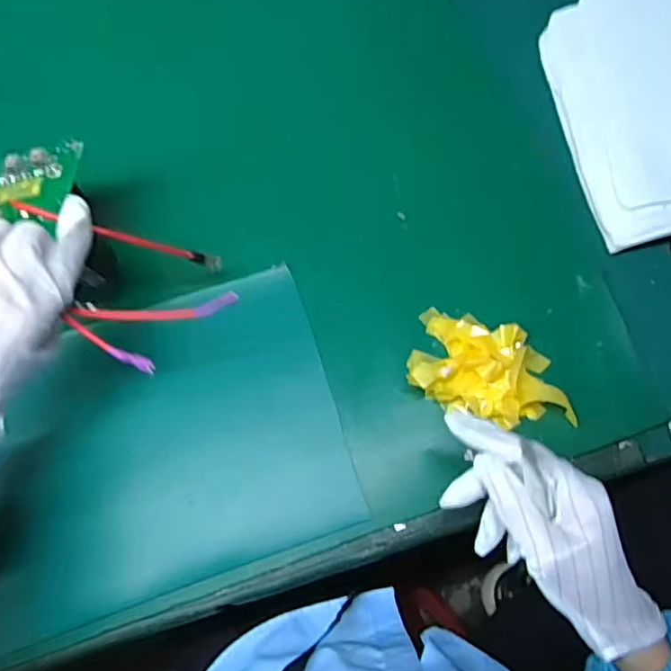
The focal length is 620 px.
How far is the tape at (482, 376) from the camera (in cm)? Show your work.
Edge pixels: (406, 366), (577, 419)
Real span ~ 13.5 cm
Span in pixels = sqrt((577 - 406)**2 + (419 - 366)**2) = 179 px
Distance from the camera = focal length * real span / span in pixels = 620 * 13.5 / 179 = 46.8 cm
